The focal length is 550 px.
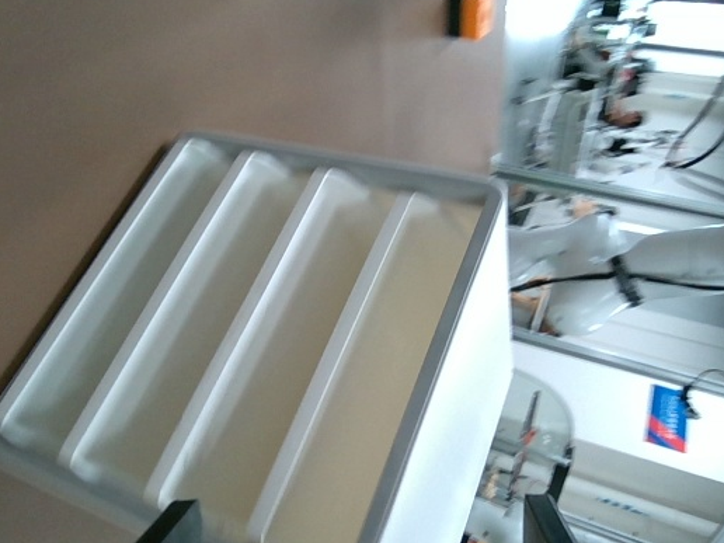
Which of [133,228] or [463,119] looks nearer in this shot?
[133,228]

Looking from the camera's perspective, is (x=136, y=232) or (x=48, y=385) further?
(x=136, y=232)

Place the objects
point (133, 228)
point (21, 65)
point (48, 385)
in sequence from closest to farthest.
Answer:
point (21, 65) < point (48, 385) < point (133, 228)

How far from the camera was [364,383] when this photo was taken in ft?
1.100

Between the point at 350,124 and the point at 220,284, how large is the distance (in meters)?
0.407

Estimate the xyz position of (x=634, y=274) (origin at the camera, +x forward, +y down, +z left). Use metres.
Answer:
(0.909, 0.005, -0.473)

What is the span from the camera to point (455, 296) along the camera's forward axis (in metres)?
0.334

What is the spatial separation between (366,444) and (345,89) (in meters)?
0.538

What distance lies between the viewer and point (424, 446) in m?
0.309

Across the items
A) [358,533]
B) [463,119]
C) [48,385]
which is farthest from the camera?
[463,119]

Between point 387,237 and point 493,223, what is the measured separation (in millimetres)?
72

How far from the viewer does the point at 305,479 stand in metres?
0.312

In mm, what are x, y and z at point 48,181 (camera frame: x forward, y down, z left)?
(389, -61, 213)

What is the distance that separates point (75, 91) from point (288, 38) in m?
0.267

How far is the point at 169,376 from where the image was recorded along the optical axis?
39.7cm

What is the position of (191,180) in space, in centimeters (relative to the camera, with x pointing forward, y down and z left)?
(47.2, -7.6, 14.2)

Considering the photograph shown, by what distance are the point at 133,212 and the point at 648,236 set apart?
32.59 inches

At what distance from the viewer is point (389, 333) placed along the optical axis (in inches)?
13.81

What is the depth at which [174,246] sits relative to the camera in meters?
0.447

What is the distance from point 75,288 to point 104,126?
0.122 meters

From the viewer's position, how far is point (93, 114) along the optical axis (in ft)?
1.344

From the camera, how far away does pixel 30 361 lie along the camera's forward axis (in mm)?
389

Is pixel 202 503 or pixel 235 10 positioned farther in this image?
pixel 235 10
